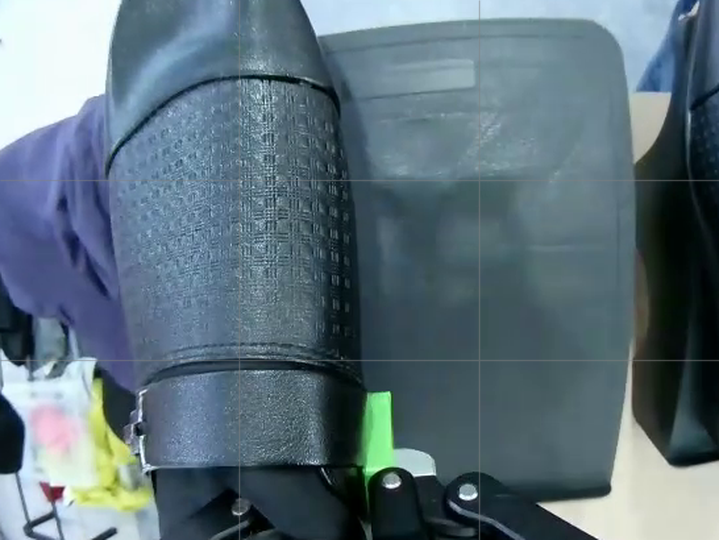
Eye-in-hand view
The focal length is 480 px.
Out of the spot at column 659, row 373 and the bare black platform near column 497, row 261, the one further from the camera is the spot at column 659, row 373.
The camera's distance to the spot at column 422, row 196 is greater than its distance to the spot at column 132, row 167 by 4 inches.
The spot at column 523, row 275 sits 9 inches from the camera.
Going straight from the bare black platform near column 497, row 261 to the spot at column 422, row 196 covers 2 inches.
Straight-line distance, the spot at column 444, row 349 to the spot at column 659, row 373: 6 inches.
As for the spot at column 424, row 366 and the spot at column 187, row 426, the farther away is the spot at column 424, row 366.
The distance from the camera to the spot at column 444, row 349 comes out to 9 inches.
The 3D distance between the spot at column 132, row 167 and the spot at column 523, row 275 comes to 7 inches.
